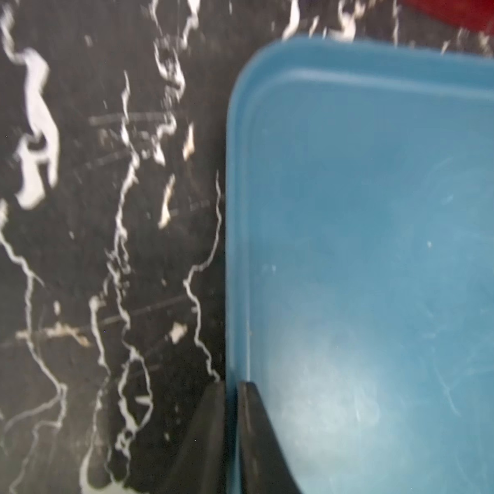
Please say if the blue tray at (433, 182) is on the left or right of the tool.
right

What depth would a depth sensor at the camera report for the blue tray at (433, 182), in cm? Number only.
12.0

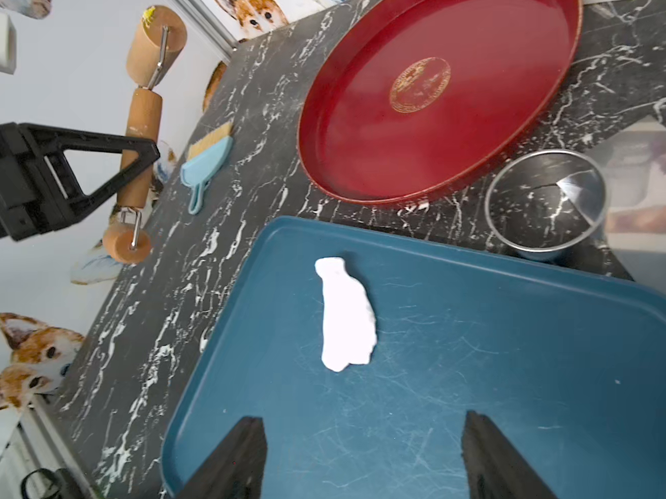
Please say if the wooden rolling pin at (160, 34) is on the left or right of the tool.
left

What depth would a depth sensor at the camera report for the wooden rolling pin at (160, 34), in cm? Number only.
26.7

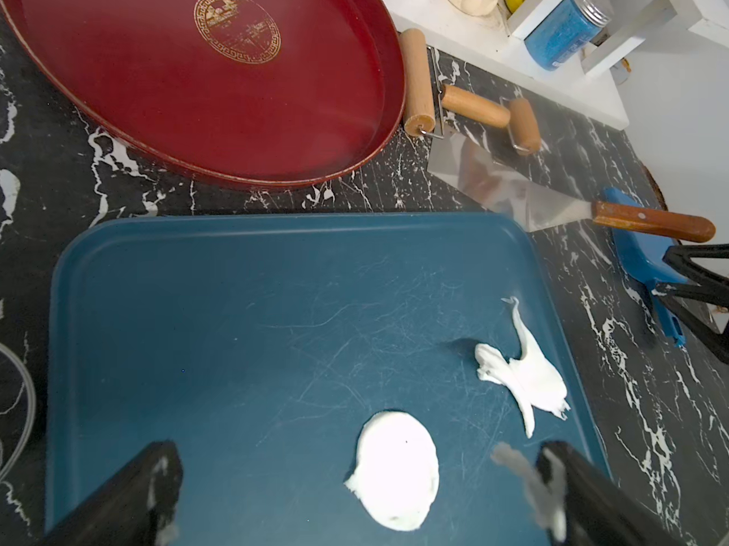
Please say if the blue tray at (238, 333) is on the left or right of the tool.
left

What depth would a depth sensor at the camera report for the round white dumpling wrapper at (393, 482), in cm? Number only.
23.6

